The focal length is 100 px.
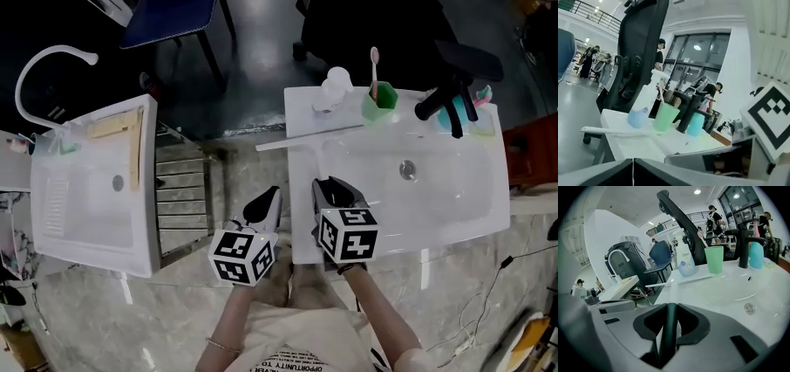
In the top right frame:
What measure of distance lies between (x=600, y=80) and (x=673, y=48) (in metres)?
4.349

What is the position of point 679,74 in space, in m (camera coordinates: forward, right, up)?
(5.320, 0.282, 0.891)

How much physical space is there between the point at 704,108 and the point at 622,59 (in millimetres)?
473

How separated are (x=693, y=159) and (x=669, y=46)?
6231 mm

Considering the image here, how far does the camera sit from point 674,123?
20.37 inches

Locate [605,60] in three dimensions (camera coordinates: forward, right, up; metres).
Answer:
(2.761, -2.042, 1.098)

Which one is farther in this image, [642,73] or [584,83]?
[584,83]

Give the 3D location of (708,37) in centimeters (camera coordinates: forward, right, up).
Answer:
(486.3, 165.2, 249.1)

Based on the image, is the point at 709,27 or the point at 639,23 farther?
the point at 709,27

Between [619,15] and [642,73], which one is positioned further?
[619,15]

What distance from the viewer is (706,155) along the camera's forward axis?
4.49 inches

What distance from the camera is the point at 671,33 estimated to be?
5769 mm

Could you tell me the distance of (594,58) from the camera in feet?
9.918

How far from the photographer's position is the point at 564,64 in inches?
19.27

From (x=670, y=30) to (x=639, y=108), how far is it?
21.390 feet

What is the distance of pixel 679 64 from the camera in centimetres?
543.8

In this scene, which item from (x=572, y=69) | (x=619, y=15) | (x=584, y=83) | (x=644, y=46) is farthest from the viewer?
(x=619, y=15)

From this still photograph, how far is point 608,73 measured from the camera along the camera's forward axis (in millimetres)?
2775

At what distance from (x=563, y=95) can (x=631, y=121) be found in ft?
5.504

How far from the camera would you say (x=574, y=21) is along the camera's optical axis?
2.727 metres

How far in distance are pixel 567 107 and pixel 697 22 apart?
5671 mm

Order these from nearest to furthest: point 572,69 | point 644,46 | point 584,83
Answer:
point 644,46 < point 584,83 < point 572,69

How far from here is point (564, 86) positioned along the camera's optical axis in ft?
4.157
